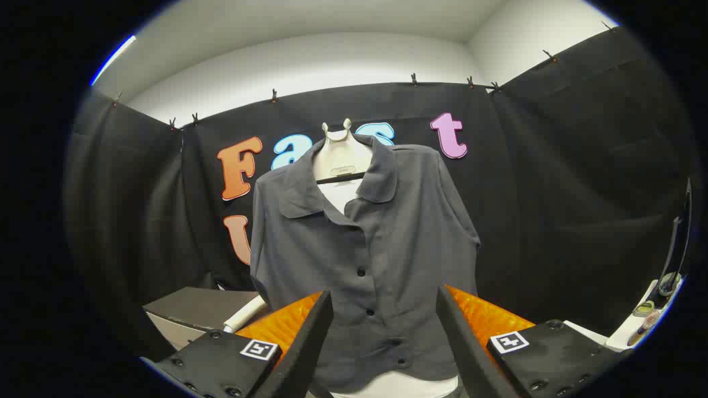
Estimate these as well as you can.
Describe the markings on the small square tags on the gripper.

The tags have black-and-white blocky patterns, like printed fiducial markers.

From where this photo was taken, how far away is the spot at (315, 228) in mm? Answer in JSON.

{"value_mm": 420}

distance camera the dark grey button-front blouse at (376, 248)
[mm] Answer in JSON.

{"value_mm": 403}

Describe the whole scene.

A dark grey collared garment is displayed on a pale mannequin form in front of black fabric hung with clips. Colourful cut-out letters are fixed to the fabric behind it. Two gripper fingers with orange parts reach in from the bottom of the view.

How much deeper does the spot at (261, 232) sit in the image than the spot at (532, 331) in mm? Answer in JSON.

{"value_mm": 373}

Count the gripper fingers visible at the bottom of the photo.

There are two gripper fingers.

